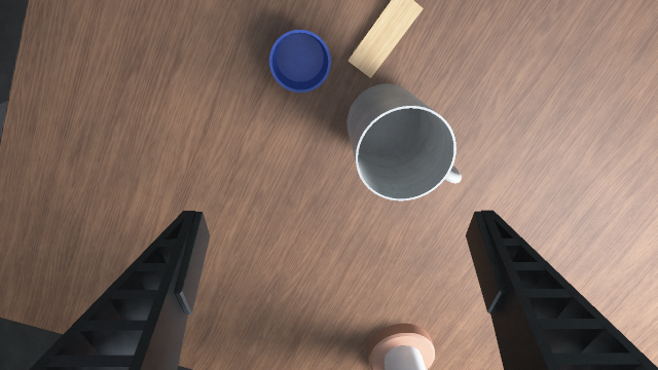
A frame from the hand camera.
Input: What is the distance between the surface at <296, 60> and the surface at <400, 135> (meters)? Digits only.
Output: 0.133
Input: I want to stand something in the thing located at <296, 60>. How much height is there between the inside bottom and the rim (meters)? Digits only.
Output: 0.022
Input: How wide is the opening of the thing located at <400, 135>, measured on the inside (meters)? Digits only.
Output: 0.082
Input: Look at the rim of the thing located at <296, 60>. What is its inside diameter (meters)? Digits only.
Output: 0.052
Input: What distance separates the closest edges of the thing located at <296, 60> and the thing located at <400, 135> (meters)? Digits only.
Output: 0.040
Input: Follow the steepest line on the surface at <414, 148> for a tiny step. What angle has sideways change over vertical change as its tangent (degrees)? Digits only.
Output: 3
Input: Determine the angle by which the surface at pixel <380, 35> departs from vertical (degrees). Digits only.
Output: 90
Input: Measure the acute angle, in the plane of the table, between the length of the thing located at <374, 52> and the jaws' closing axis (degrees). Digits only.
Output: 54
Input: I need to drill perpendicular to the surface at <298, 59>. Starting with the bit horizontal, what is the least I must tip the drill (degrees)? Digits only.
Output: 90
